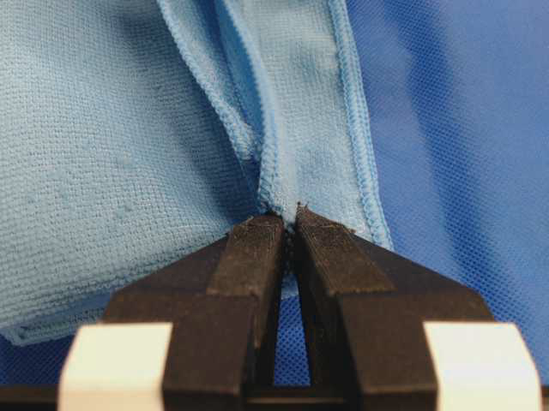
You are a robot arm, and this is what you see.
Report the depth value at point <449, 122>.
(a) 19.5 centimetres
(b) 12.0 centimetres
(a)
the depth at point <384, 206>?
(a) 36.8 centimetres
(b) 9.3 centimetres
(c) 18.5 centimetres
(c)
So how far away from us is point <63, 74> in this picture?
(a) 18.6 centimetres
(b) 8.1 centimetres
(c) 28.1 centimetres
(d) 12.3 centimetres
(a)
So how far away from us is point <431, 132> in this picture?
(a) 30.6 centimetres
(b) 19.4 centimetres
(b)
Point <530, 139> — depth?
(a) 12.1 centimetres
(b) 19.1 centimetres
(b)
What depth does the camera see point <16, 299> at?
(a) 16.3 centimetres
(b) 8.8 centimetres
(a)
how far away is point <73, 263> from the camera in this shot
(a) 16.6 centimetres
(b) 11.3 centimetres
(a)
